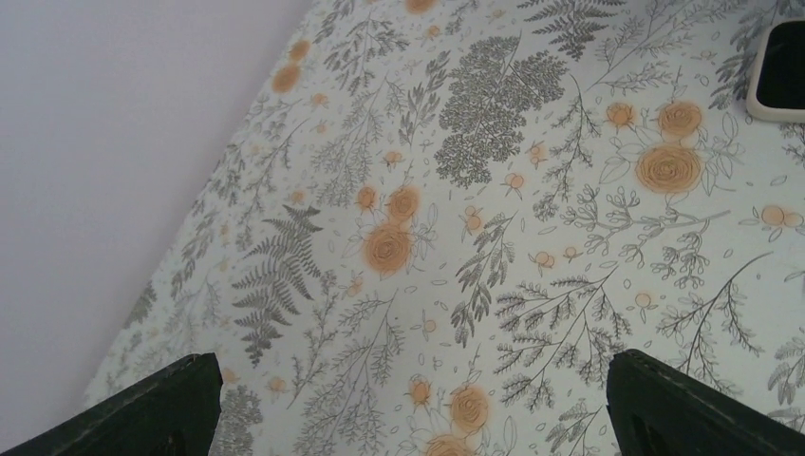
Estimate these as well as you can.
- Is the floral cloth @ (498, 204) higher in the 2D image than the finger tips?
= yes
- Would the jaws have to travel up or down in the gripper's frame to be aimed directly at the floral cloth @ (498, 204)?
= down
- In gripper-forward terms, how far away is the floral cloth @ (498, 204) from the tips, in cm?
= 23.6
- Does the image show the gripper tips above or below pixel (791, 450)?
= above
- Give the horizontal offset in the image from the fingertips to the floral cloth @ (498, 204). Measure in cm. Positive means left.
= -7.1
